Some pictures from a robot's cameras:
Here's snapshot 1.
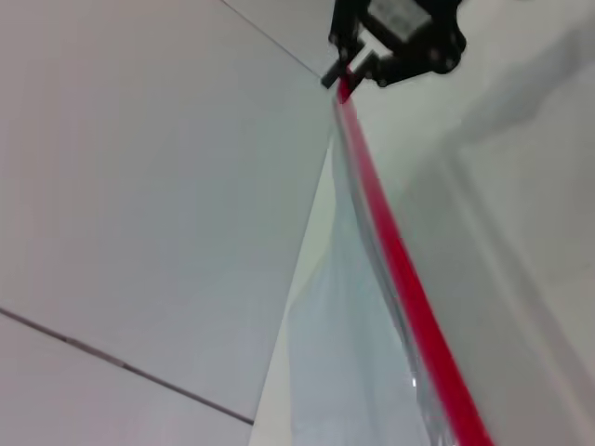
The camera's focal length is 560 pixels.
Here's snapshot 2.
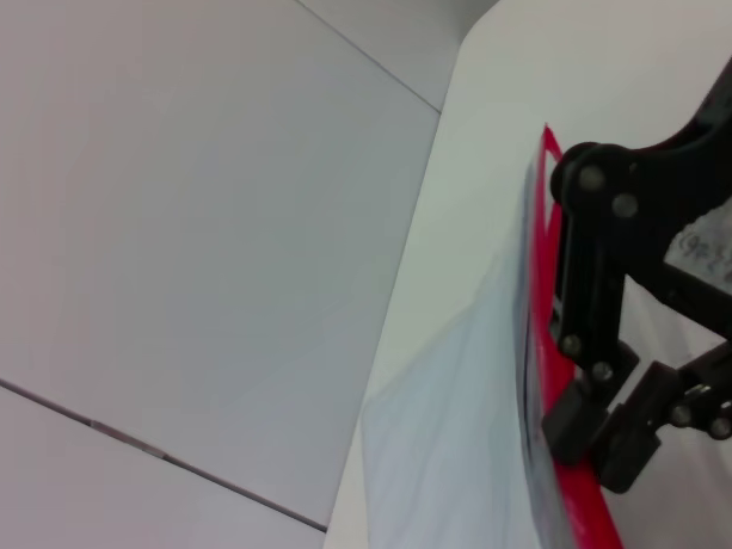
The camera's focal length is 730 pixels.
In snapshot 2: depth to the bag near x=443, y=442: 401 mm.
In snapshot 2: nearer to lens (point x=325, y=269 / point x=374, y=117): Point x=325, y=269.
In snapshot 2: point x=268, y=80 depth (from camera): 569 mm.
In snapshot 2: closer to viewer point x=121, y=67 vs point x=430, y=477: Point x=430, y=477.
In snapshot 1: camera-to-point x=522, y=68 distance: 401 mm.
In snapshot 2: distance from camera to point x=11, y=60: 449 mm.
